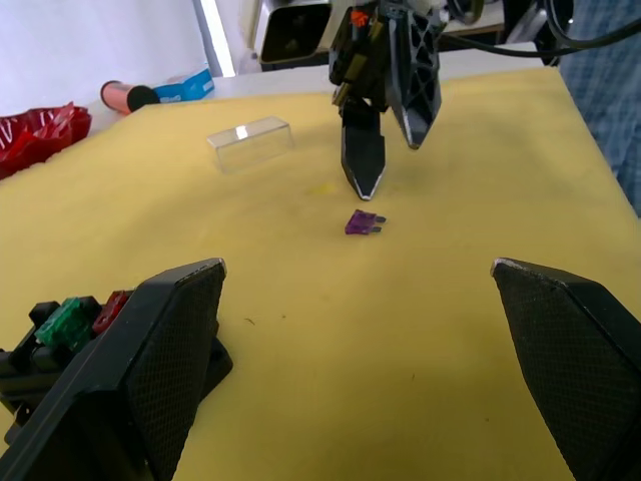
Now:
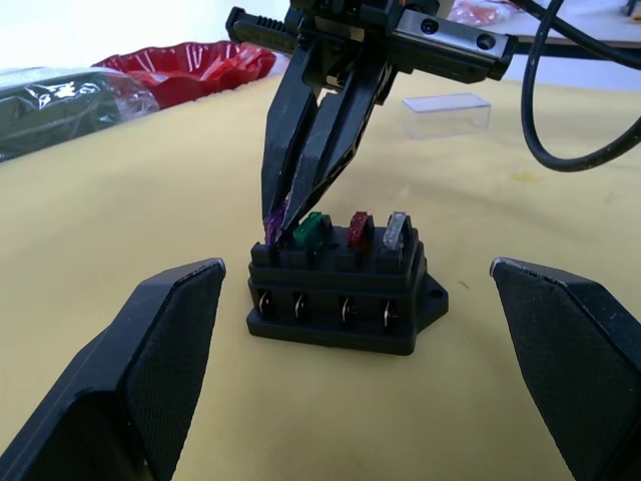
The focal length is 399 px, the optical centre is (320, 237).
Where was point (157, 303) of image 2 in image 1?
on the gripper
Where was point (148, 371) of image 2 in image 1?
on the gripper
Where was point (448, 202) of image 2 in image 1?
[247, 234]
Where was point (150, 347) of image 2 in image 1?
on the gripper
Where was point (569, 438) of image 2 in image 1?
on the gripper
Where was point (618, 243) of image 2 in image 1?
[394, 233]
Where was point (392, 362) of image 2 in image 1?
hidden
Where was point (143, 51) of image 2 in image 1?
out of view
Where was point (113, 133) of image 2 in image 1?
out of view
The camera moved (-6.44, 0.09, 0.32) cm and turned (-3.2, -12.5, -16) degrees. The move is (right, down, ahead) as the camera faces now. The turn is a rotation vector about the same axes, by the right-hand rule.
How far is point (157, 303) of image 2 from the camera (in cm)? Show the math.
Same point in image 1: it moves with the camera, so can't triangulate
Estimated depth ~ 7.0 cm
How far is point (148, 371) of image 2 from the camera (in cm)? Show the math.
Same point in image 1: it moves with the camera, so can't triangulate
Estimated depth ~ 6.2 cm
